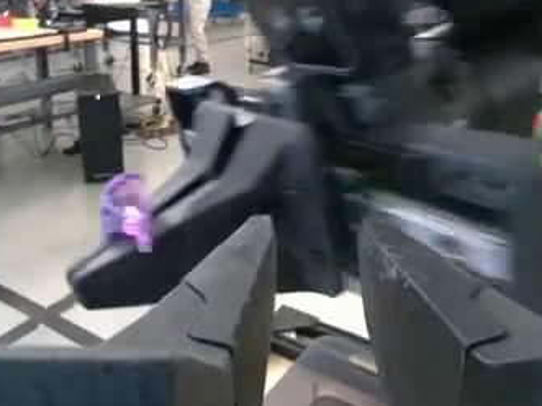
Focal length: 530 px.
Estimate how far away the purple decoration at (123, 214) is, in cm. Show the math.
Real size ≈ 1.4 cm
Edges: (102, 216), (148, 212)
Apparent size = √((148 − 102)² + (216 − 212)²) = 46 px
Depth = focal length × real size / apparent size = 530 × 1.4 / 46 = 16.1 cm
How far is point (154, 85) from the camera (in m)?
4.95
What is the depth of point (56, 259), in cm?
251.3
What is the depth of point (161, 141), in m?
4.05
